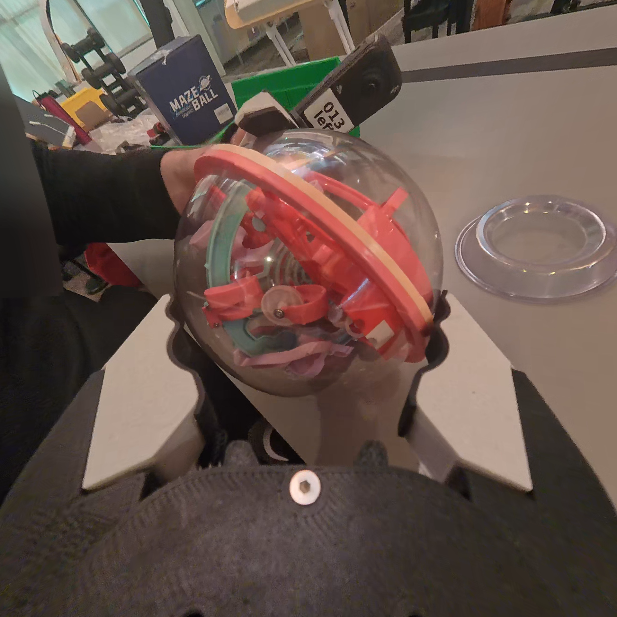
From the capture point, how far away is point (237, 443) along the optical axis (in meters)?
0.06

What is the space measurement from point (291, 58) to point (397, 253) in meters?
0.64

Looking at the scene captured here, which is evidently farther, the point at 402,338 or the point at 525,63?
the point at 525,63

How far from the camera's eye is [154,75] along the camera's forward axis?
0.56 m

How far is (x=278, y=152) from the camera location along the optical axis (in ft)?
0.38

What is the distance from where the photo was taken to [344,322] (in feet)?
0.36

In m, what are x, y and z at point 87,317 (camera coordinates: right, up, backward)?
(-0.218, -0.008, -0.256)

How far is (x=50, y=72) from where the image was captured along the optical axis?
349.0cm

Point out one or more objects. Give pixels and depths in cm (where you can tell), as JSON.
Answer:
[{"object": "dark blue box", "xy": [187, 96], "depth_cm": 60.7}, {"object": "grey table", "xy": [500, 133], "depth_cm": 31.5}, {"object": "clear plastic ring stand", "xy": [537, 250]}, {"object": "green bin", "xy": [287, 86], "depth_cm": 42.8}]

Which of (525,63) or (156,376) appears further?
(525,63)

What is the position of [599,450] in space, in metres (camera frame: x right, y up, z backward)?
(0.161, -0.079, -0.144)

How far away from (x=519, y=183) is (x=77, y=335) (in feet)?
1.47

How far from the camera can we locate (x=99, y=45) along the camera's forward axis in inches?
41.04

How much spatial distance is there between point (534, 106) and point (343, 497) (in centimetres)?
48.2

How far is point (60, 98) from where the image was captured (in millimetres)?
3276

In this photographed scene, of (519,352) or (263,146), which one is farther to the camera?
(519,352)

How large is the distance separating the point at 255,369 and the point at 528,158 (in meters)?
0.36

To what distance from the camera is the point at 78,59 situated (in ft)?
3.48
